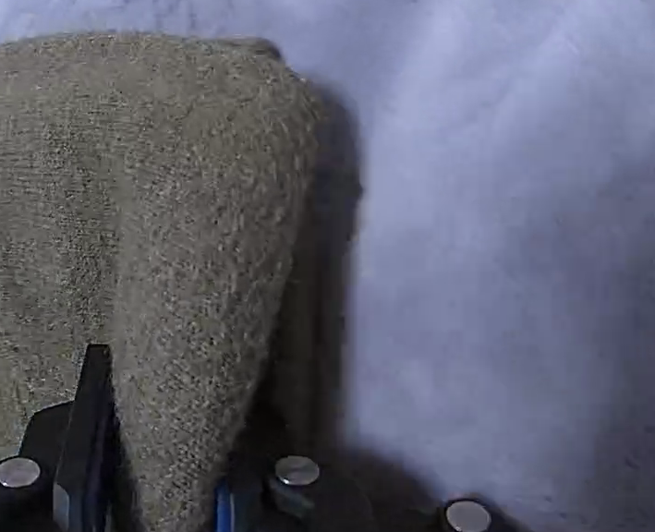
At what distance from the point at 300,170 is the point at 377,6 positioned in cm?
3.6

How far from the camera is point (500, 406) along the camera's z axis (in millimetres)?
88

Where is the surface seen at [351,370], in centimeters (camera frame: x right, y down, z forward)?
(0.5, 1.9, 10.4)

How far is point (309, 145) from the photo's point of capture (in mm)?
101

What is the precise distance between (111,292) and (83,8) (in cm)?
8.5

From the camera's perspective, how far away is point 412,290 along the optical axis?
9.8 cm

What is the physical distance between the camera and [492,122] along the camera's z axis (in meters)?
0.091

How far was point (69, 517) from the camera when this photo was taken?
66 mm

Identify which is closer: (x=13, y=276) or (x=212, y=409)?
(x=212, y=409)

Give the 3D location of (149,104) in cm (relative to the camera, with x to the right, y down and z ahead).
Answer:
(-3.5, -3.2, 10.6)

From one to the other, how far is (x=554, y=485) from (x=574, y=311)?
27 millimetres

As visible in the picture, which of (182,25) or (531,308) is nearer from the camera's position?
(531,308)

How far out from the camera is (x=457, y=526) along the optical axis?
73 millimetres

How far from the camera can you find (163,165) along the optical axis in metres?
0.100

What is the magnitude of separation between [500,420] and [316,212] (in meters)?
0.051

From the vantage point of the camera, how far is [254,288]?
0.303 feet

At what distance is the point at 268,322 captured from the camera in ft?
0.307

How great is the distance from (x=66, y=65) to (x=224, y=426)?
0.091 metres

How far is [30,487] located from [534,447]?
7.6cm

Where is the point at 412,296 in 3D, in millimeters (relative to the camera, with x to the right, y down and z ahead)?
(15, 5, 98)
